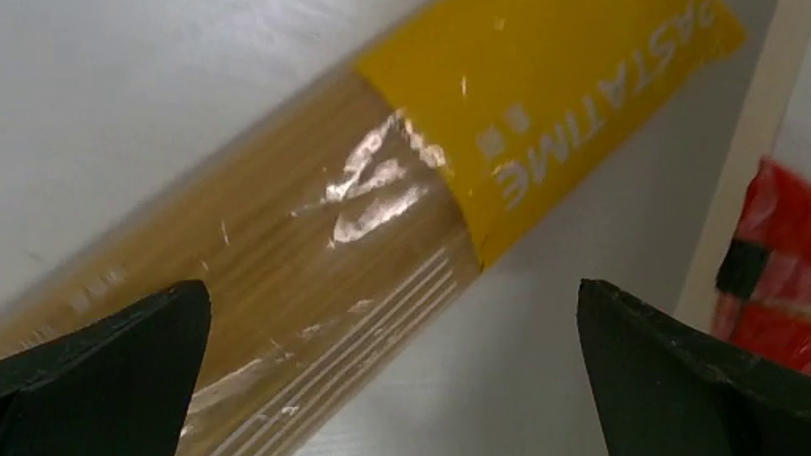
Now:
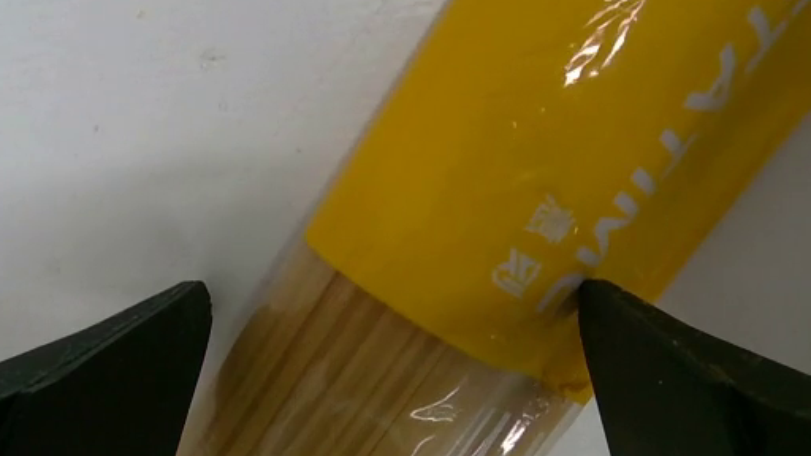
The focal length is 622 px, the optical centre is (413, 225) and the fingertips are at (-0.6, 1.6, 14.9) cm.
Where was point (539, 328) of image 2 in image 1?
[491, 194]
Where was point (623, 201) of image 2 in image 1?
[557, 131]
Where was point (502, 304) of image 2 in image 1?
[477, 159]
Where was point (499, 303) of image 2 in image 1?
[476, 157]
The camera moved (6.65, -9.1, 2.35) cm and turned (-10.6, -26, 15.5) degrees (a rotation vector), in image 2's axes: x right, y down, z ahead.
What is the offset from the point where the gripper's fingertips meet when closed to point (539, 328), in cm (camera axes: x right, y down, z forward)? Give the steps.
In image 1: (491, 194)
Lens distortion: small
Corrected for the turn = (491, 194) rotated by (10.6, 26, -15.5) degrees = (792, -10)
Disparity in y = -10 - 328 = -338 px
Pixels from centre = -10 - 225 = -235 px
Depth = (focal length * move down - pixels from centre * move ahead) / disparity = (622 * (-9.1) - (-235) * 2.35) / (-338) = (-5660.2 - (-552.25)) / (-338) = -5107.95 / (-338) = 15.1 cm
Right of the camera = (x - centre x) * depth / focal length = (539 - 413) * 15.1 / 622 = 3.1 cm
Down from the camera = (y - centre y) * depth / focal length = (328 - 225) * 15.1 / 622 = 2.5 cm
Offset = (right, down, depth) - fingertips = (3.1, 2.5, 15.1) - (-0.6, 1.6, 14.9) = (3.7, 0.9, 0.2) cm
Between the fingers? maybe
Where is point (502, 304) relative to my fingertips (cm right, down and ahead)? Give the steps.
In image 1: (477, 159)
Lens distortion: small
Corrected for the turn = (477, 159) rotated by (10.6, 26, -15.5) degrees = (763, -45)
Disparity in y = -45 - 304 = -349 px
Pixels from centre = -45 - 225 = -270 px
Depth = (focal length * move down - pixels from centre * move ahead) / disparity = (622 * (-9.1) - (-270) * 2.35) / (-349) = (-5660.2 - (-634.5)) / (-349) = -5025.7 / (-349) = 14.4 cm
Right of the camera = (x - centre x) * depth / focal length = (502 - 413) * 14.4 / 622 = 2.1 cm
Down from the camera = (y - centre y) * depth / focal length = (304 - 225) * 14.4 / 622 = 1.8 cm
Offset = (right, down, depth) - fingertips = (2.1, 1.8, 14.4) - (-0.6, 1.6, 14.9) = (2.7, 0.2, -0.5) cm
Between the fingers? maybe
